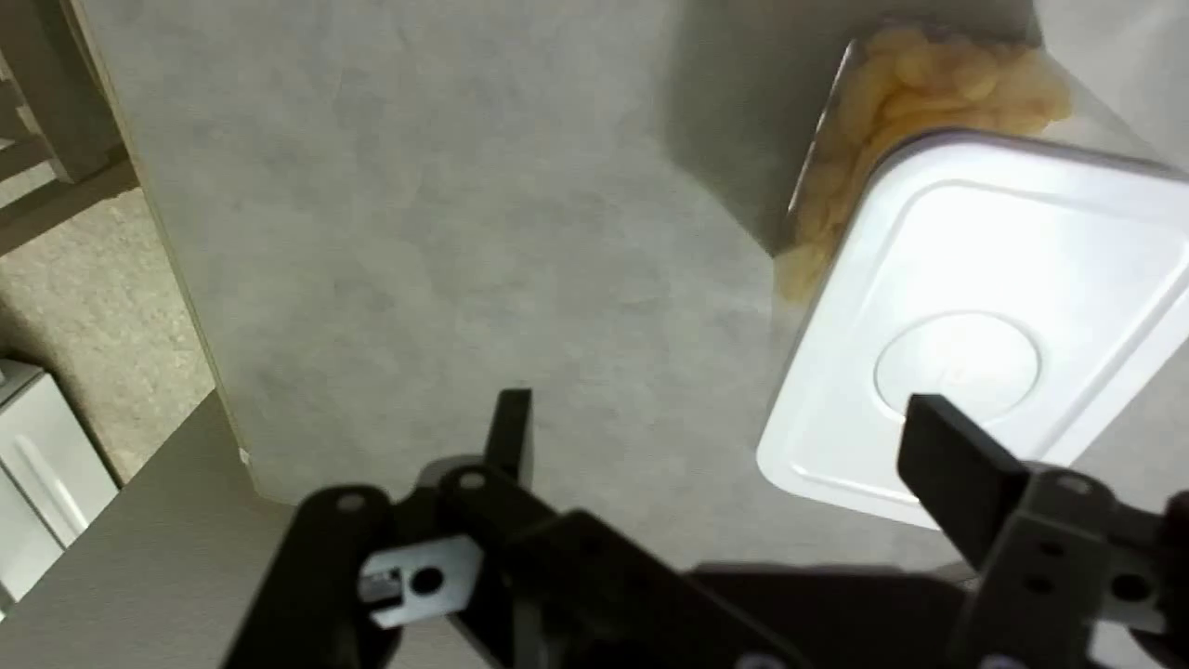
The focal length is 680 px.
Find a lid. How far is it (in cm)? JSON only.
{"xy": [1000, 300], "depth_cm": 21.0}
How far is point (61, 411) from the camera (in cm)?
205.1
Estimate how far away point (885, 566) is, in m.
0.566
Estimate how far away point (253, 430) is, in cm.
64.1
